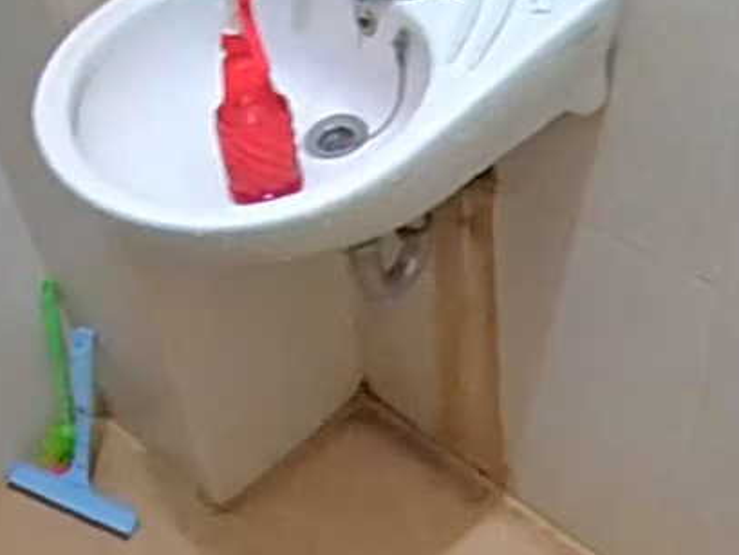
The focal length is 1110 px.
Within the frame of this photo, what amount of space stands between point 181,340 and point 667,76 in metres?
0.890

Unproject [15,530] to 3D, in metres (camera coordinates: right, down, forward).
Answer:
(-0.520, 0.372, 1.635)

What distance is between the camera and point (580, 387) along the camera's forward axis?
1.330 m

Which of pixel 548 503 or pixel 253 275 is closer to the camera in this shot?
pixel 548 503

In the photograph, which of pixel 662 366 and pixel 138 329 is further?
pixel 138 329

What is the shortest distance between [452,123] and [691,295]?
37.7 cm

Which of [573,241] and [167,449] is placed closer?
[573,241]

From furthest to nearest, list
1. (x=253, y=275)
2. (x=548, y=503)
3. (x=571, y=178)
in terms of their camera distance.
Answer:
1. (x=253, y=275)
2. (x=548, y=503)
3. (x=571, y=178)

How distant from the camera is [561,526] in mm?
1508

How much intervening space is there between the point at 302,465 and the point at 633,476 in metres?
0.548

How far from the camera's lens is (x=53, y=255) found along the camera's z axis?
5.215 feet

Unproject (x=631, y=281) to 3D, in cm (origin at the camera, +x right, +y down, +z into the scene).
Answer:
(27.3, 0.4, 115.4)

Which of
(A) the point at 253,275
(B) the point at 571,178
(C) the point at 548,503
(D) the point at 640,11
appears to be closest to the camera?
(D) the point at 640,11

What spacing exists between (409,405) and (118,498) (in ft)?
1.518

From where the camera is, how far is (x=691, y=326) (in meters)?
1.135

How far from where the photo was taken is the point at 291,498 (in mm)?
1678

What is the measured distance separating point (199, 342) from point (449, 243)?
1.560 feet

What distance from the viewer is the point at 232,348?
1.672 metres

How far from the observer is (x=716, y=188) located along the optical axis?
1.013 meters

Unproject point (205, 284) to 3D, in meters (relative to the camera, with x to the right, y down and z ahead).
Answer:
(-0.241, 0.011, 1.641)

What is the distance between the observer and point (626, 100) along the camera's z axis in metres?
1.027

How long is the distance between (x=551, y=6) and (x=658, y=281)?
0.338 m

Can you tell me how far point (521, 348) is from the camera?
137.5 cm
